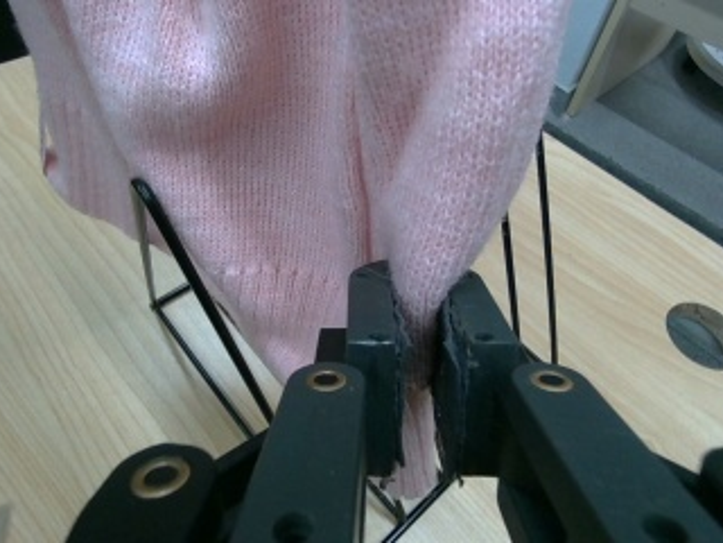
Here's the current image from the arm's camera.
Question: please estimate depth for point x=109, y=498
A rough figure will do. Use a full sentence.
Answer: Point x=109, y=498 lies at roughly 0.05 metres from the camera.

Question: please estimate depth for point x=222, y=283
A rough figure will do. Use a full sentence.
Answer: Point x=222, y=283 lies at roughly 0.15 metres from the camera.

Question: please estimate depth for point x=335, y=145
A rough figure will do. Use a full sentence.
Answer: Point x=335, y=145 lies at roughly 0.12 metres from the camera.

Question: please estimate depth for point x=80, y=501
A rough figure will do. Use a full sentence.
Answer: Point x=80, y=501 lies at roughly 0.24 metres from the camera.

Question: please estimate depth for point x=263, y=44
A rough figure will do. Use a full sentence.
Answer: Point x=263, y=44 lies at roughly 0.11 metres from the camera.

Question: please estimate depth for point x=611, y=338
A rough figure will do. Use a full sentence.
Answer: Point x=611, y=338 lies at roughly 0.31 metres from the camera.

